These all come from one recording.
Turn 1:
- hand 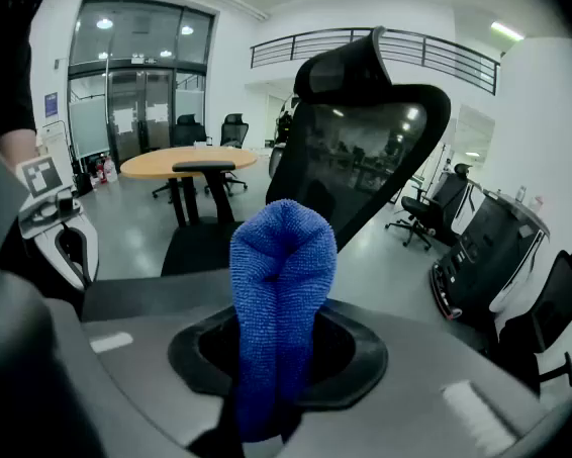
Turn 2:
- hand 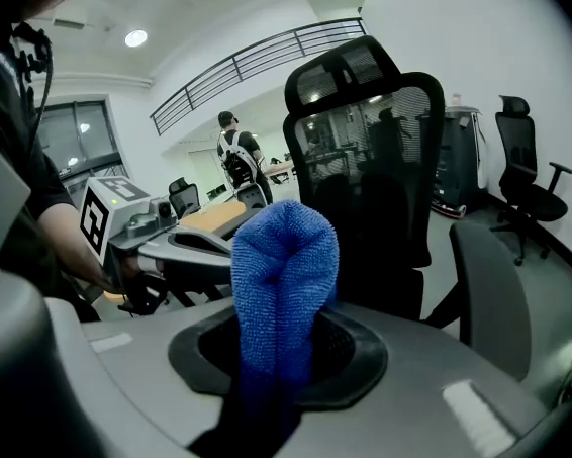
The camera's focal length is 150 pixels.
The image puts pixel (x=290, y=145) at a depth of 55 cm.
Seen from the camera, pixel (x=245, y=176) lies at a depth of 157 cm.
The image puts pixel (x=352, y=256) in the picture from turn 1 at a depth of 146 cm.
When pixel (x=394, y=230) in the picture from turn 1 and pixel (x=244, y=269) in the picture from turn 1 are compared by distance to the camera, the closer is pixel (x=244, y=269) in the picture from turn 1.
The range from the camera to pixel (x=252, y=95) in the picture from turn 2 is 272 cm.
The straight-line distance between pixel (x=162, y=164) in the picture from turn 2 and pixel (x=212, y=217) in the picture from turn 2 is 483 cm.
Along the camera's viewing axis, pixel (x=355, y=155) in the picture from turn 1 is 28 cm out.
